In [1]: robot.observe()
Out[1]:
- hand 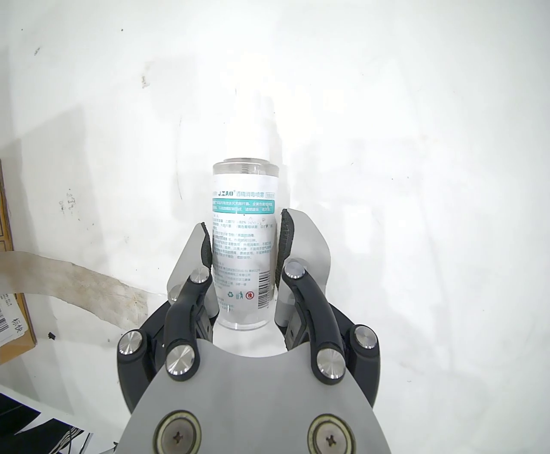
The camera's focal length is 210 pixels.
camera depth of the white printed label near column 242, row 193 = 0.092m.
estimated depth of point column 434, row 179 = 0.121m.
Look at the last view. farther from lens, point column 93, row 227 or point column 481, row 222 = Point column 93, row 227.
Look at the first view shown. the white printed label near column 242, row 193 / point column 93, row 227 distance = 0.174m.
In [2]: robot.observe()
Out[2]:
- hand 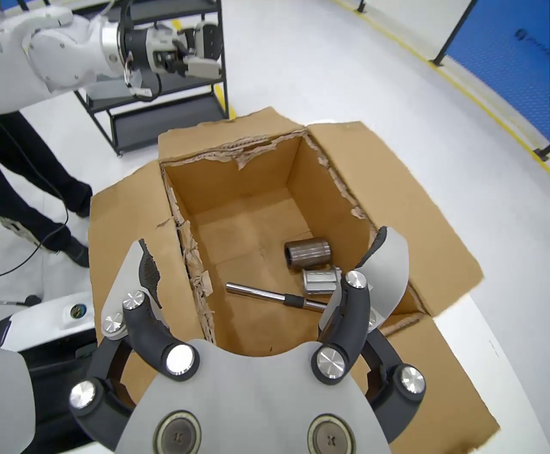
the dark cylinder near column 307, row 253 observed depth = 0.349m.
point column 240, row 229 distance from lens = 0.408m.
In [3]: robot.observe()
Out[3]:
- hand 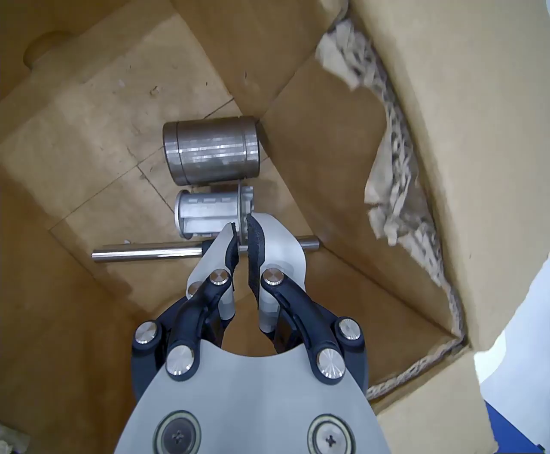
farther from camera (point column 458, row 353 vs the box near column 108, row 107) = The box near column 108, row 107.
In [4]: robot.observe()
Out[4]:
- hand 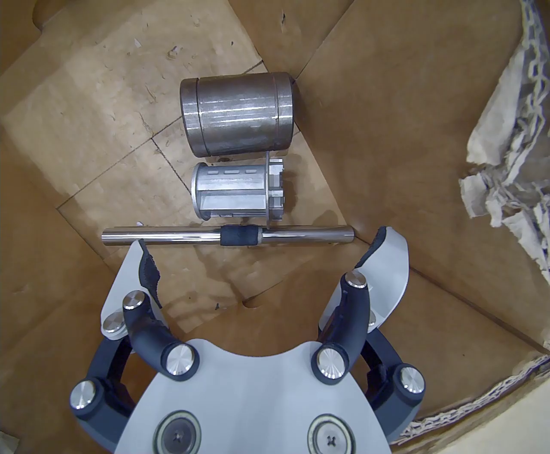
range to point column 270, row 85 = 0.125m.
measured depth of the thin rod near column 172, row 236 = 0.176m.
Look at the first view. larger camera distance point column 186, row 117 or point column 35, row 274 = Point column 35, row 274.
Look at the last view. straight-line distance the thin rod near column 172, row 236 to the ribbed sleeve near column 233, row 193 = 0.072m.
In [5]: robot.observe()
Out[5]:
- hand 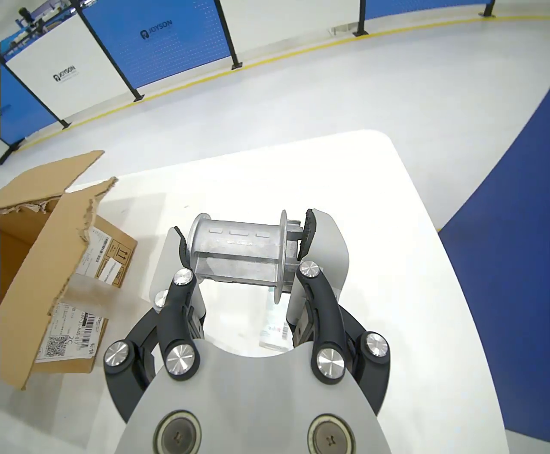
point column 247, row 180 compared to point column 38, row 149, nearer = Point column 247, row 180.
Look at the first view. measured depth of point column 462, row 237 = 0.120m.
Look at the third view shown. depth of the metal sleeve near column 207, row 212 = 0.167m.
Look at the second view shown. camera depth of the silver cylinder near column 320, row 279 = 0.335m.
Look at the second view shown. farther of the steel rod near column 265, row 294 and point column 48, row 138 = Point column 48, row 138.
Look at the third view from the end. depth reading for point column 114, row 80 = 0.169m.
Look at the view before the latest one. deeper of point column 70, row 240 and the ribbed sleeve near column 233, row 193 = Point column 70, row 240.
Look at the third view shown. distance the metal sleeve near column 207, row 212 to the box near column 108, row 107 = 0.127m.
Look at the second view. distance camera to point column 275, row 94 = 1.664m.
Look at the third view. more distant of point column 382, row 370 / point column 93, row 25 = Point column 93, row 25.
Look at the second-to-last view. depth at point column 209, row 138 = 0.130m.
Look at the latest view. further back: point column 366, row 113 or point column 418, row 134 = Point column 366, row 113.
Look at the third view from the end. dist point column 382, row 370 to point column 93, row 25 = 0.319m.
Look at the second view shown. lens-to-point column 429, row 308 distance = 0.214m.
